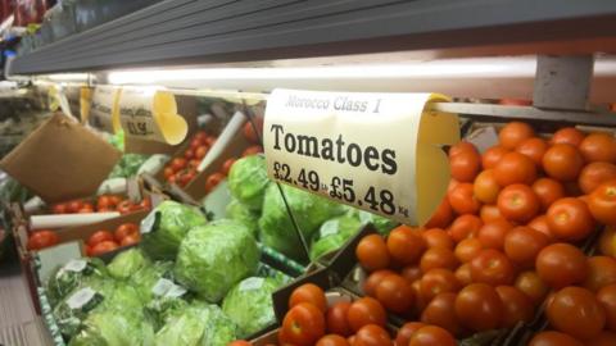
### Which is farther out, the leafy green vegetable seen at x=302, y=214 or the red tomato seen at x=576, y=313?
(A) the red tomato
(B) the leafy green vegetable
B

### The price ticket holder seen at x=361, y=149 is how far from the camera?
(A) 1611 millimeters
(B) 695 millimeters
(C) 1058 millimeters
B

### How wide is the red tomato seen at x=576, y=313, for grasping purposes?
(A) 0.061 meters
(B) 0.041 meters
A

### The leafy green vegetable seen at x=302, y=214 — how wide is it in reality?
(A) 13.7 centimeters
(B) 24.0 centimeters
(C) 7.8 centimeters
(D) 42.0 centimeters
A

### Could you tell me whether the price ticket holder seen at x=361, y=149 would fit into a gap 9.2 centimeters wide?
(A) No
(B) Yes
A

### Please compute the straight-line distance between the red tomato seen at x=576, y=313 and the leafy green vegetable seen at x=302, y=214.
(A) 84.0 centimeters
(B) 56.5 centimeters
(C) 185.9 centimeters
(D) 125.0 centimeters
B

